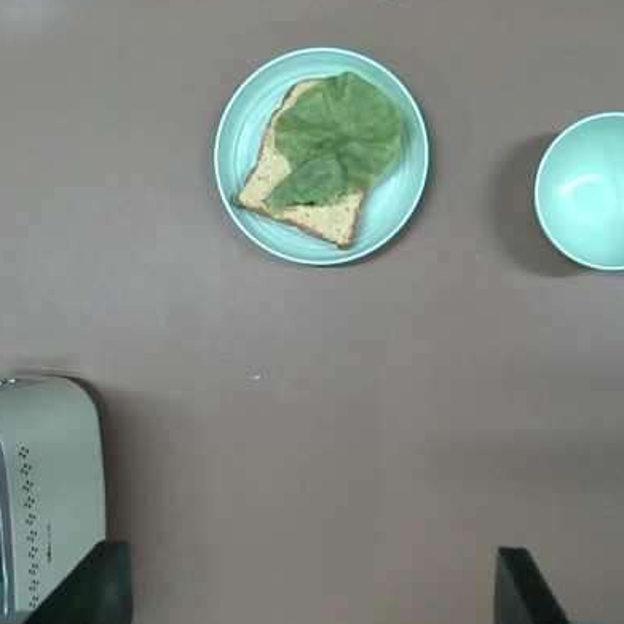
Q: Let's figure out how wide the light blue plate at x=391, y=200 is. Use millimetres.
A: 200 mm
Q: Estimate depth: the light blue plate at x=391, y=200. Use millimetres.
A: 583 mm
